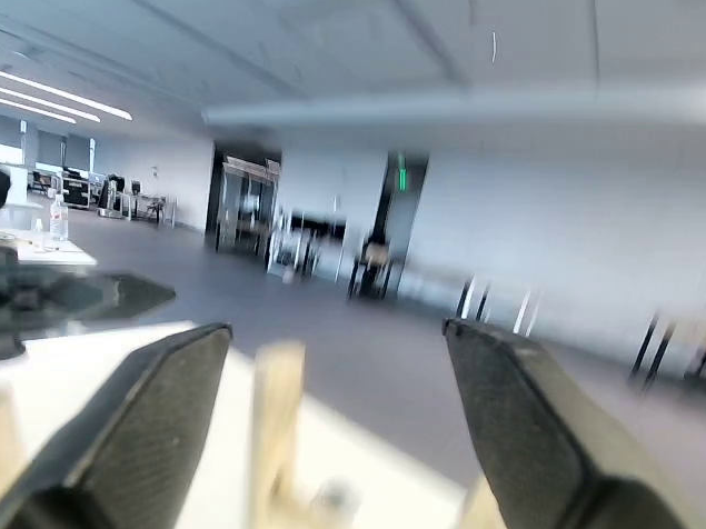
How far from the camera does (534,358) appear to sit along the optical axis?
0.07 meters

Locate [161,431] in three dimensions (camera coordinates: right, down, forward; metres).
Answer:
(-0.038, 0.033, 0.064)

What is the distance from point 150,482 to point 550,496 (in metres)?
0.07

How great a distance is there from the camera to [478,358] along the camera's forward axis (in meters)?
0.08

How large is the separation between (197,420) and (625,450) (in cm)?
8.4

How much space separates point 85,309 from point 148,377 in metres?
0.16

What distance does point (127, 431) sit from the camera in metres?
0.06

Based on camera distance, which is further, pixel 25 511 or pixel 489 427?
pixel 489 427

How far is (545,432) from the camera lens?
5.8 centimetres

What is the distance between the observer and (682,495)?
0.145 feet

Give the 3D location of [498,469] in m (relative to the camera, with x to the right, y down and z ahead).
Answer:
(0.030, 0.042, 0.066)

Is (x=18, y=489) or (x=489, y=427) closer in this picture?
(x=18, y=489)

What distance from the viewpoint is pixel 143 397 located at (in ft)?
0.20

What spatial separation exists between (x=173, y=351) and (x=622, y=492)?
8.2cm

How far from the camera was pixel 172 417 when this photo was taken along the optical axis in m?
0.07

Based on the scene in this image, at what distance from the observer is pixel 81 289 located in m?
0.19

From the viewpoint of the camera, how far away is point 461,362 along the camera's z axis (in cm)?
8.5

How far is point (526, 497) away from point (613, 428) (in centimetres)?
1.9

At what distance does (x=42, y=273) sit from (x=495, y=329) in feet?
0.75

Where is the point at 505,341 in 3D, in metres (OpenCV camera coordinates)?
(0.033, 0.017, 0.072)
